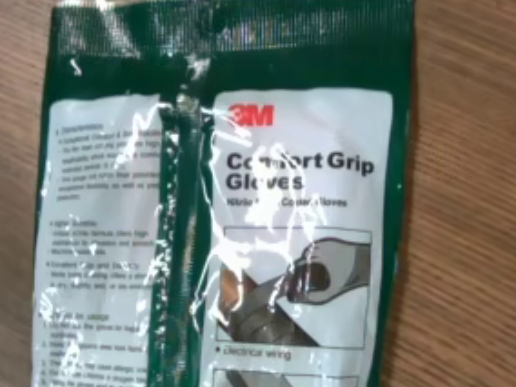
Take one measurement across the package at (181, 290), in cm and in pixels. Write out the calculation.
True size ≈ 12.9 cm
Edges: (36, 286), (388, 297)
Size in the image = √((388 − 36)² + (297 − 286)²) = 352 px
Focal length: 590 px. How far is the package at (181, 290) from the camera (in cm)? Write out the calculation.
Distance from the camera = focal length × true size / size in the image = 590 × 12.9 / 352 = 21.6 cm
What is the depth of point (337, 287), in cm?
19.0
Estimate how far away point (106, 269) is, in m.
0.210
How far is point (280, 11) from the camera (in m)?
0.208
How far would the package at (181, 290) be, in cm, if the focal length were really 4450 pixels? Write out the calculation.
Distance from the camera = focal length × true size / size in the image = 4450 × 12.9 / 352 = 163.1 cm
